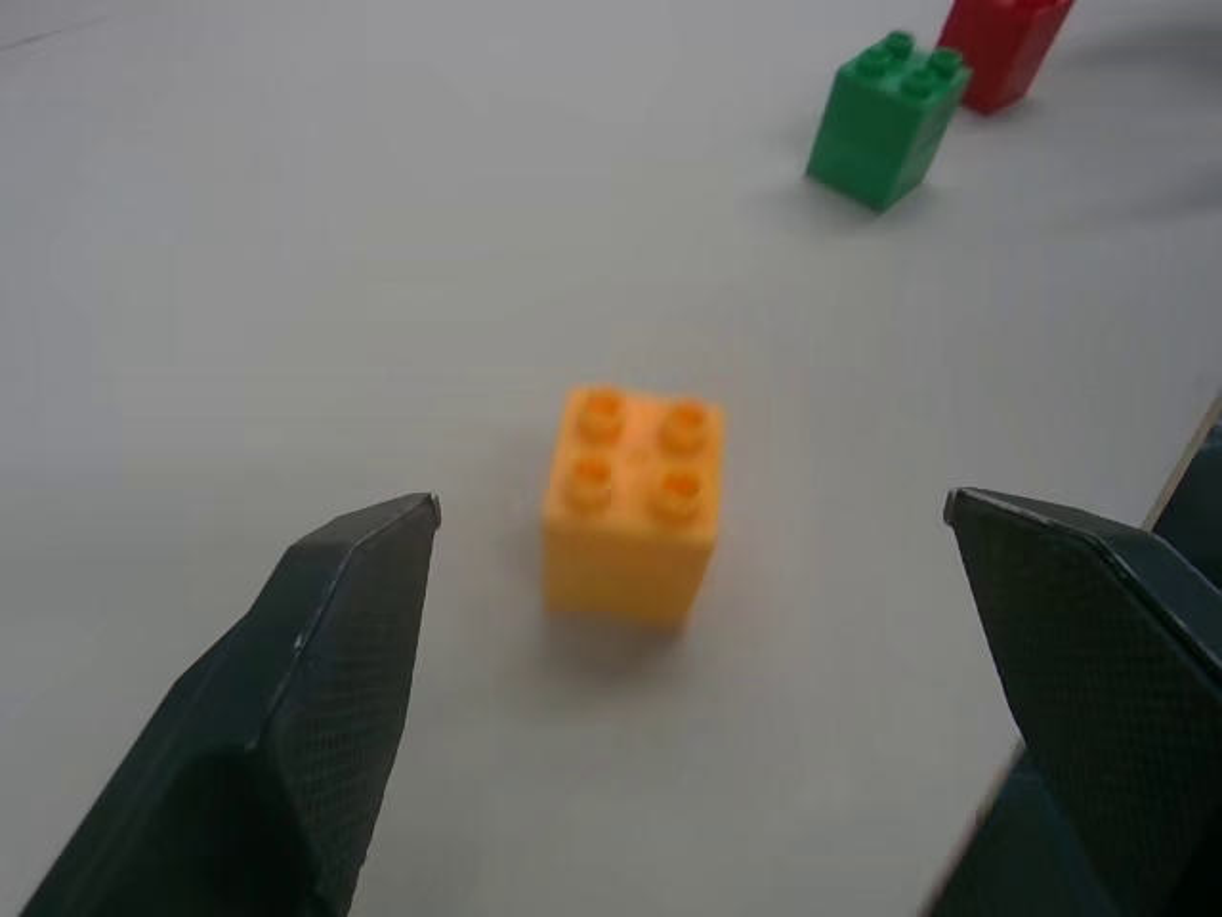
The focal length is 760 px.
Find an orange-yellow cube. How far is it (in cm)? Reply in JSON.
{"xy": [634, 501], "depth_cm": 13.0}
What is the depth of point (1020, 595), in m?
0.083
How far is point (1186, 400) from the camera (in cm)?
19.5
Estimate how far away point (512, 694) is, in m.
0.131
